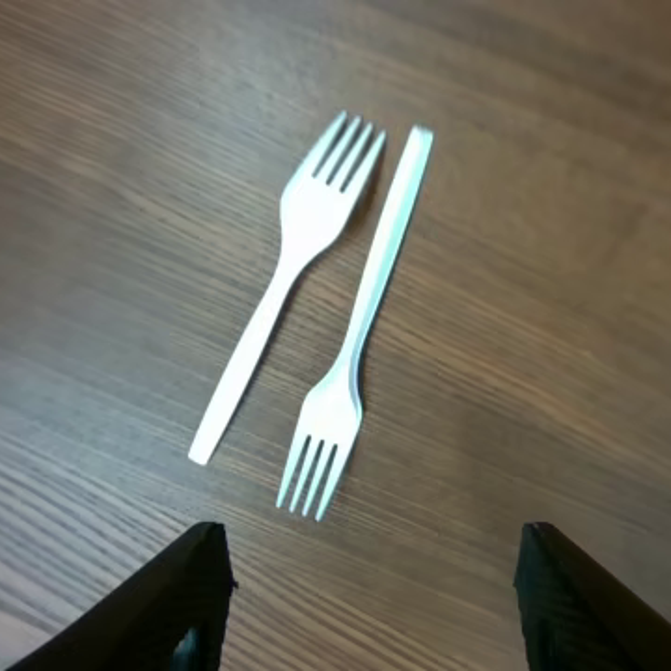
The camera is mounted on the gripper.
Question: What's the move from fingertips to the white fork near (334, 174), per gripper axis?
(A) left: 1.8 centimetres, down: 2.4 centimetres and forward: 17.4 centimetres (B) left: 1.8 centimetres, up: 2.4 centimetres and forward: 17.4 centimetres
Answer: (B) left: 1.8 centimetres, up: 2.4 centimetres and forward: 17.4 centimetres

